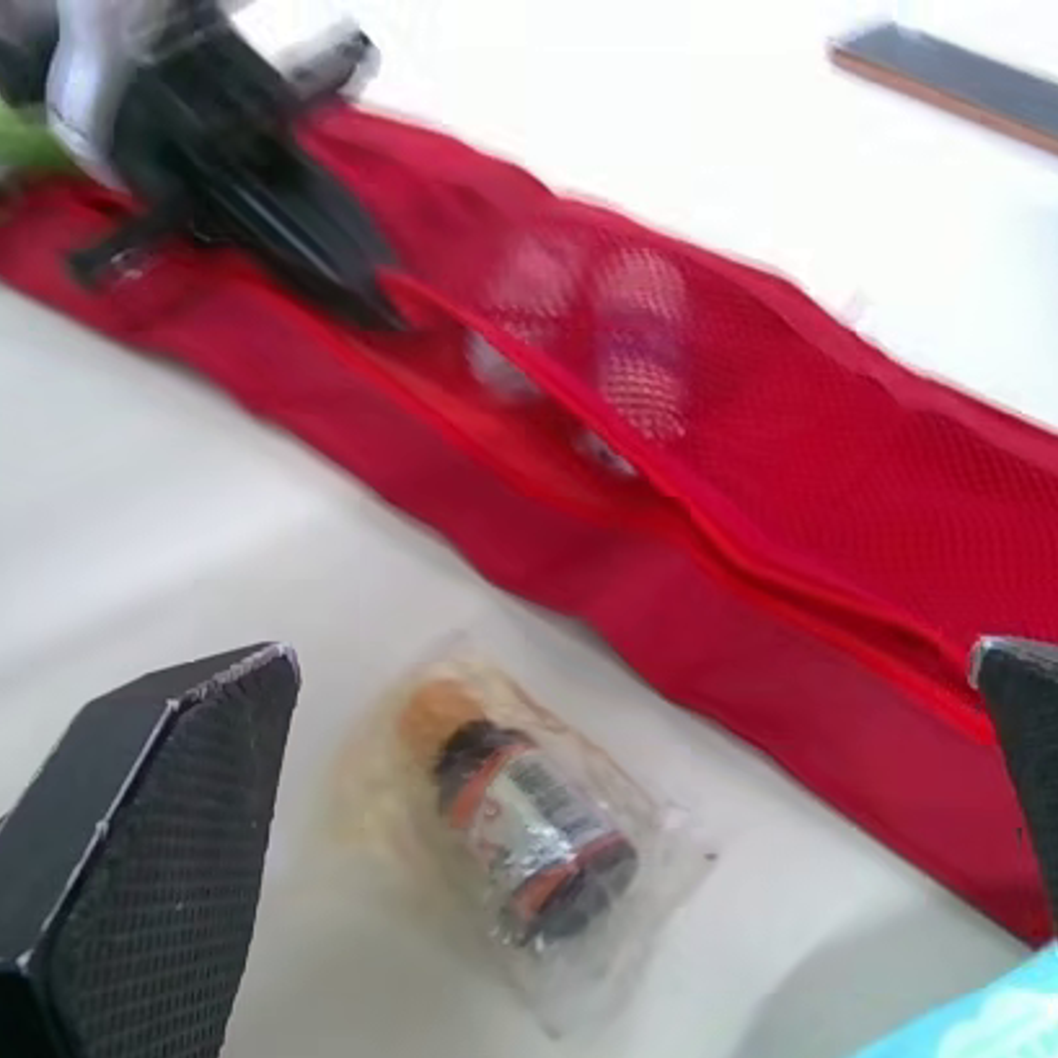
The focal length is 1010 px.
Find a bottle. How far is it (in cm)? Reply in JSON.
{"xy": [557, 860], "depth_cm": 21.4}
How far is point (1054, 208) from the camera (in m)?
0.45
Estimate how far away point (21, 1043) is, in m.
0.06
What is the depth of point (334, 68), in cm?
33.3
